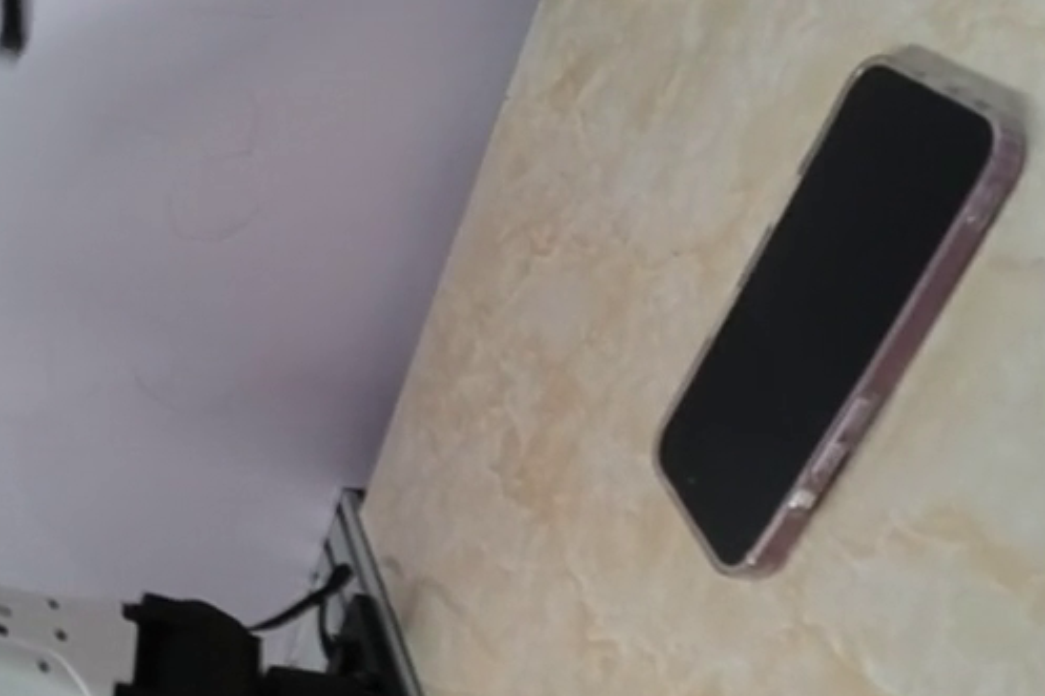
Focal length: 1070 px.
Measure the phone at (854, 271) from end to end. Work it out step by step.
Real size ≈ 15.8 cm
Opposite edges: (704, 549), (964, 70)
Apparent size = √((964 − 704)² + (549 − 70)²) = 545 px
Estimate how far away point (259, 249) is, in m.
0.665
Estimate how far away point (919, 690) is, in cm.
24.6
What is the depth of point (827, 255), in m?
0.294
